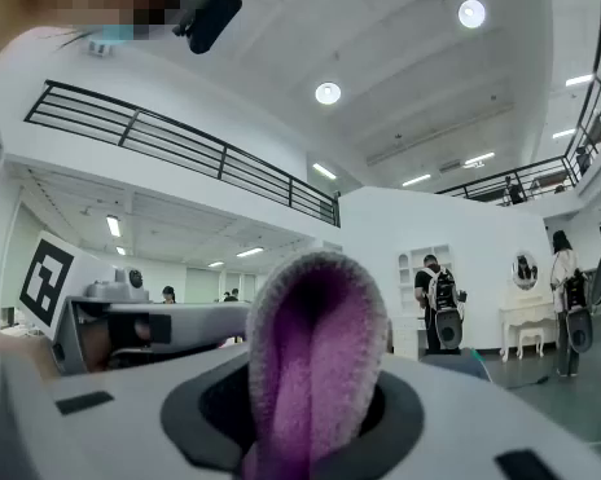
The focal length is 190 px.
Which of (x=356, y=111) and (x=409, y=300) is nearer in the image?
(x=409, y=300)

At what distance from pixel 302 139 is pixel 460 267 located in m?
4.244

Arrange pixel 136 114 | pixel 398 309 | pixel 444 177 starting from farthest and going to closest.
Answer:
pixel 444 177
pixel 398 309
pixel 136 114

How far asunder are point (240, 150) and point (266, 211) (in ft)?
3.806

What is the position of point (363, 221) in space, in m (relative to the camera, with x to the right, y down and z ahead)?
(1.329, -0.388, 4.020)

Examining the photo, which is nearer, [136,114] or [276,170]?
[136,114]

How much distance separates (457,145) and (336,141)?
423.9 centimetres

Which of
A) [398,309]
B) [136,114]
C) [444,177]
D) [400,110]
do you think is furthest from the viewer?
[444,177]

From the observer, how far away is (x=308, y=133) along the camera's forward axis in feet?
15.225

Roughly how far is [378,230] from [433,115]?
4223 millimetres

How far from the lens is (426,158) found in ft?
20.033

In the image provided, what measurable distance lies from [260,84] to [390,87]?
10.502 ft

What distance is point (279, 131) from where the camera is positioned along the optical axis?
4.215 meters

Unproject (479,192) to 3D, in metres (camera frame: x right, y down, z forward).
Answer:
(4.435, -1.212, 3.773)

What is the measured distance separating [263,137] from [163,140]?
6.717 ft

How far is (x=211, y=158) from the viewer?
275.5cm

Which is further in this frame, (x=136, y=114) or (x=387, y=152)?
(x=387, y=152)

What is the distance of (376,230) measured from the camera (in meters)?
3.751

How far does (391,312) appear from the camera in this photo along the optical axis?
10.277 ft

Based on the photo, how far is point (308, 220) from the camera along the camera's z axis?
12.296 feet

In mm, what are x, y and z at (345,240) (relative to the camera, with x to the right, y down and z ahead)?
(987, -2, 4256)

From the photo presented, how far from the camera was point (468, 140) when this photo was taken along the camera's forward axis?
484.1 centimetres

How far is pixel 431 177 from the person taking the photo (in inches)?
262.43
